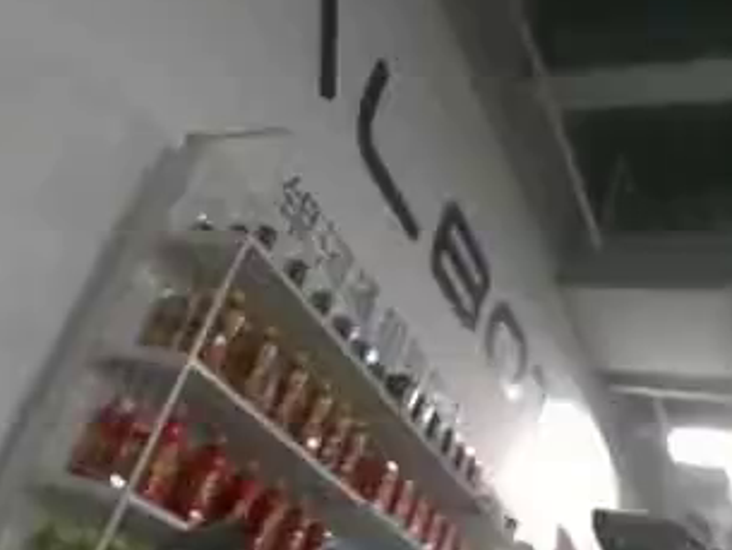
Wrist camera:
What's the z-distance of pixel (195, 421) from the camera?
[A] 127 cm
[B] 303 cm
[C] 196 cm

C

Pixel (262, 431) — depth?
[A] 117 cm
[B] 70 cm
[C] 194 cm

C

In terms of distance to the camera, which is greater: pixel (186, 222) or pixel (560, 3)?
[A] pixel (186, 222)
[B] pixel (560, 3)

B

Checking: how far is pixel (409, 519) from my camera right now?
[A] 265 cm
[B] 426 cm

A

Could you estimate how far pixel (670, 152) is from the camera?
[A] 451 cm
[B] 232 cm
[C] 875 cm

A

